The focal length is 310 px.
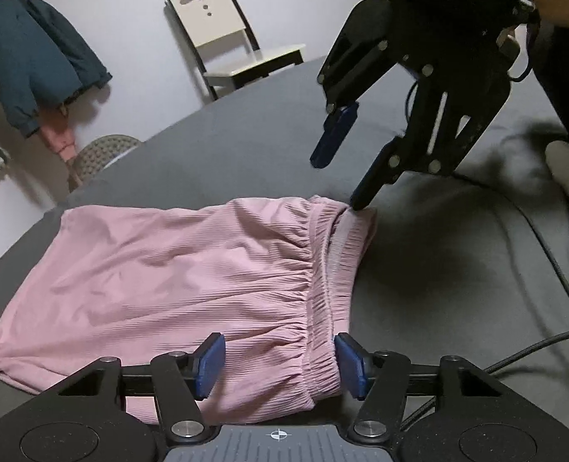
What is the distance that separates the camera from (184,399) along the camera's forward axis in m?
0.072

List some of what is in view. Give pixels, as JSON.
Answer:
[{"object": "gathered elastic waistband", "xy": [319, 295]}]

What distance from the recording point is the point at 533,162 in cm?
29.8

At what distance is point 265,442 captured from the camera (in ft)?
0.181

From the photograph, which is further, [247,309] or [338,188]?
[338,188]

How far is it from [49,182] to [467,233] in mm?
1805

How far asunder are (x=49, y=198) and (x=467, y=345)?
1799mm

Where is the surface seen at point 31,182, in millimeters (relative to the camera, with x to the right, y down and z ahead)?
(-1232, -283, 1167)

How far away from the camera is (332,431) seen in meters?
0.059

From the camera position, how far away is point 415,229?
0.890 ft

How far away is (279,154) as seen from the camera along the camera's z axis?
0.443 m

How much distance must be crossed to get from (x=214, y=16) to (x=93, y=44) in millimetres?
682

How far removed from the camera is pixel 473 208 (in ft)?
0.889

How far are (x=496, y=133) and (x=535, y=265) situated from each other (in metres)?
0.242

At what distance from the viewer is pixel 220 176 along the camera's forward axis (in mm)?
439

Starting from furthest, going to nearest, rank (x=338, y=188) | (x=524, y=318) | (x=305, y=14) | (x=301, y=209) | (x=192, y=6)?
(x=305, y=14), (x=192, y=6), (x=338, y=188), (x=301, y=209), (x=524, y=318)

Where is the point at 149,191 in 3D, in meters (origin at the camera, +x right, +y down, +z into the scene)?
(-0.218, -0.068, 0.475)

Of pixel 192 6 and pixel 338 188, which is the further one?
pixel 192 6
